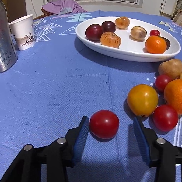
**Question:** How far away from the viewer does the purple cloth at pixel column 63, row 7 sit (cm)?
**Answer:** about 83.5 cm

**Question:** Can you estimate how far the white oval plate at pixel column 131, row 54 is from the red tomato at pixel column 104, row 124 (cm)?
**Answer:** about 11.4 cm

**Question:** From the camera's point of view, is the paper cup at pixel column 22, row 31 more than 40 cm away? Write 1 for yes and 0 for no.
**Answer:** 0

**Question:** what depth is the red tomato at pixel column 104, row 124 at
I need it in cm.
**Answer:** about 10.5 cm

